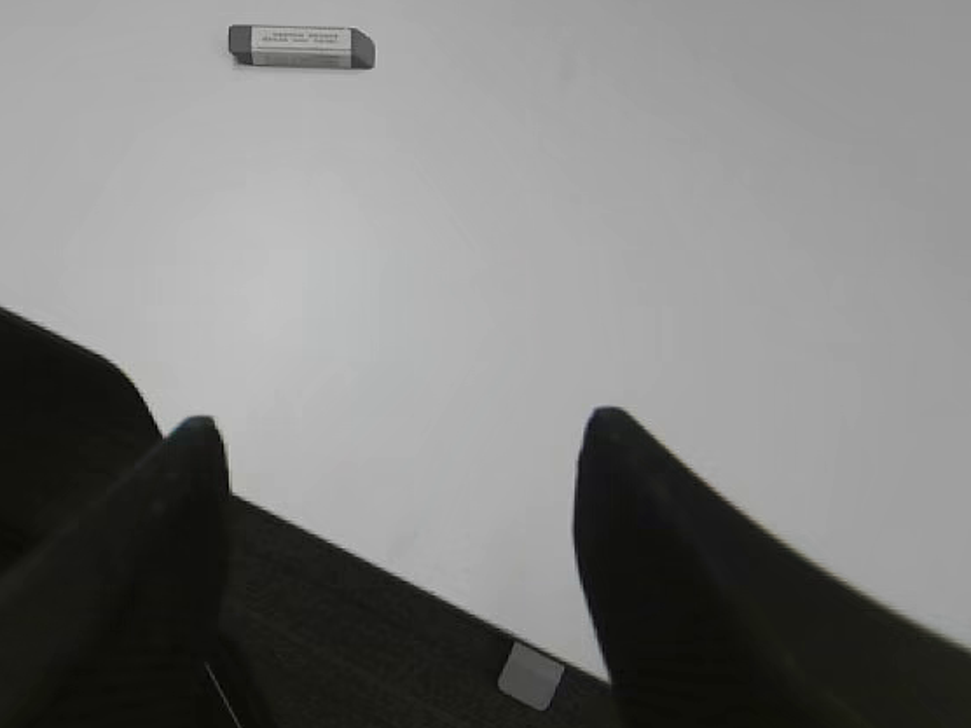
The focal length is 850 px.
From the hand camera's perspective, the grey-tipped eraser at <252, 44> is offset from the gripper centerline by 2.0 centimeters up.
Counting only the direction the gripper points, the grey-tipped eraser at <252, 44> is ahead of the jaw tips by 29.1 centimeters.
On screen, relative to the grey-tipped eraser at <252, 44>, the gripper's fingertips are lower.
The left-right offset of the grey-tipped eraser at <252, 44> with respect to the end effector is 6.3 centimeters left.
